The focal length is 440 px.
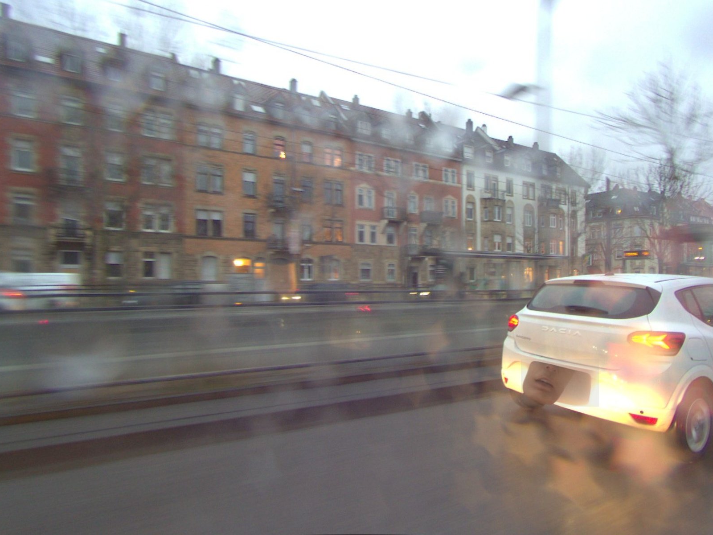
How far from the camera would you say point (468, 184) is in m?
52.4

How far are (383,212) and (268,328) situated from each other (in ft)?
134

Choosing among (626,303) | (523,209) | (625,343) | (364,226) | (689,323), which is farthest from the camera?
(523,209)

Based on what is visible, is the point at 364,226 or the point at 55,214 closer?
the point at 55,214

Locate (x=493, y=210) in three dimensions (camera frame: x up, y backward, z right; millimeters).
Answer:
(6595, -52977, 16603)

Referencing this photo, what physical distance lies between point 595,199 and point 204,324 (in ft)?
94.3

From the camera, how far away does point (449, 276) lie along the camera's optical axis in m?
21.1

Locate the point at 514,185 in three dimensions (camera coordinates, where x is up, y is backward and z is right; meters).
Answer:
(10.06, -56.02, 20.31)

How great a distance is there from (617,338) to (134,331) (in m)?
4.21

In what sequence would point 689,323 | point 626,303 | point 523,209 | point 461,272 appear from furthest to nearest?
point 523,209 > point 461,272 > point 689,323 > point 626,303

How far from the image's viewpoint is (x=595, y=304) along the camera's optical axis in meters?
3.40

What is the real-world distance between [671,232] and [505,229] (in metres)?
45.7

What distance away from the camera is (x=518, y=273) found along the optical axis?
2555cm

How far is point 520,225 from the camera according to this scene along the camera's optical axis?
56819 mm

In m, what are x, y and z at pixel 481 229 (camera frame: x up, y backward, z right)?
(4.37, -52.38, 14.96)

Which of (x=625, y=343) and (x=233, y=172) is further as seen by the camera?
(x=233, y=172)

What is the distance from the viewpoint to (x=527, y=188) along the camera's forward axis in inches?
2288

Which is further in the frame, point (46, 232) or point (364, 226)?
point (364, 226)

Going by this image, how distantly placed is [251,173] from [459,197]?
24.6 m

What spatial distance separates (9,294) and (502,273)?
22.3 meters

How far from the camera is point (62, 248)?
102ft

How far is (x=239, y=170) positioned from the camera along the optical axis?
122ft

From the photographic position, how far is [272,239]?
127 ft
